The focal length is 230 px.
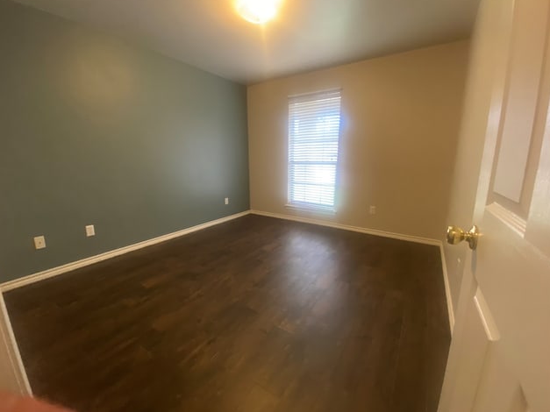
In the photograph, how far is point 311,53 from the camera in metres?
2.92

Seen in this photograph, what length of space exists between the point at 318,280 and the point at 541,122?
2.01 m

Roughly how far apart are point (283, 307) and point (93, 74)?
9.65 feet

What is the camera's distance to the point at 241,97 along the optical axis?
4.17 metres

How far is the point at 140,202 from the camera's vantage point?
9.67 ft

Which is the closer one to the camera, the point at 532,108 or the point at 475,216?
the point at 532,108

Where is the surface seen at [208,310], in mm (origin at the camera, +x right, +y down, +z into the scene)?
(-504, 791, 1774)

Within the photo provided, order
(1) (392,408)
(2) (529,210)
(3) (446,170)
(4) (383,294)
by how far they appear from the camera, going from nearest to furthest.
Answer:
(2) (529,210)
(1) (392,408)
(4) (383,294)
(3) (446,170)

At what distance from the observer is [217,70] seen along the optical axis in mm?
3470

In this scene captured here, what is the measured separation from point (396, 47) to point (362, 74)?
18.9 inches

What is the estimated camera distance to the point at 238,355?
1.38m

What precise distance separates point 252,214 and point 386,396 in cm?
369

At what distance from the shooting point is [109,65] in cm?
250

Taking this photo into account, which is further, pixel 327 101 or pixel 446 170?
pixel 327 101

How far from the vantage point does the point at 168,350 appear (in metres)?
1.41

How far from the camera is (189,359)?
4.42 feet

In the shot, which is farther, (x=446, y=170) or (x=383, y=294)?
(x=446, y=170)

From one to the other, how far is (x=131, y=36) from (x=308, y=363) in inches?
136

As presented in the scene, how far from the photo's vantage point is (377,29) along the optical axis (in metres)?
2.37

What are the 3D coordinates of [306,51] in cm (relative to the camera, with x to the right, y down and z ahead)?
(38, -189, 285)

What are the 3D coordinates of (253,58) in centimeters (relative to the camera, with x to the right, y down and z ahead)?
(-29, -193, 305)

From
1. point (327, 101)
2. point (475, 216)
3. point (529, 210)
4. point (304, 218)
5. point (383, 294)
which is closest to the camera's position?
point (529, 210)

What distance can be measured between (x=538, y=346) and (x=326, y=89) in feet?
12.2
